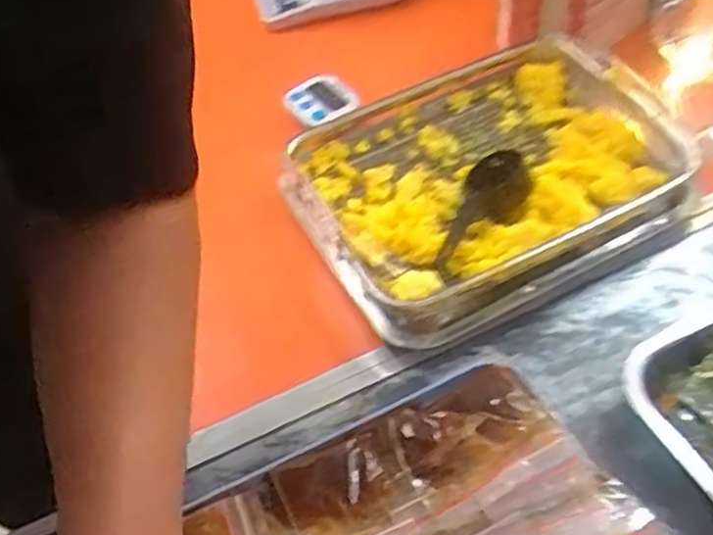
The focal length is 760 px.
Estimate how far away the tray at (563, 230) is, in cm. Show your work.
Opposite edges: (324, 262), (666, 104)
Actual span: about 32.8 cm
Apparent span = sqrt((666 - 324)^2 + (262 - 104)^2) = 377 px
Depth = focal length * actual span / apparent span = 760 * 32.8 / 377 = 66.1 cm
